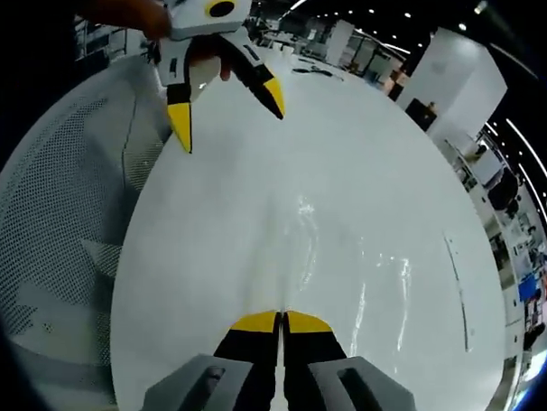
> I'd like the distance from the camera to the bag at (306, 231).
[1] 22.2 centimetres
[2] 11.5 centimetres
[1] 22.2 centimetres
> Camera distance of the surface at (361, 177)?
[1] 15.3 centimetres
[2] 31.9 centimetres
[2] 31.9 centimetres
> How far is the surface at (315, 69) from where the picture was taken?
[1] 80.9 centimetres
[2] 121.0 centimetres
[3] 54.1 centimetres
[4] 181.0 centimetres
[1] 80.9 centimetres
> How far is the surface at (405, 88) from me, looking through this camera?
[1] 198.8 centimetres
[2] 97.2 centimetres
[3] 406.6 centimetres
[1] 198.8 centimetres
> How much distance lies between the surface at (405, 88) and the bag at (306, 231), point to point?
[1] 325.3 centimetres
[2] 142.5 centimetres
[3] 215.3 centimetres
[4] 491.5 centimetres
[1] 325.3 centimetres
> I'd like the distance from the camera to the surface at (135, 267).
[1] 14.8 centimetres
[2] 7.4 centimetres
[1] 14.8 centimetres
> how far between the surface at (239, 169) and the surface at (135, 267)
[1] 18.0 centimetres
[2] 9.2 centimetres
[1] 18.0 centimetres
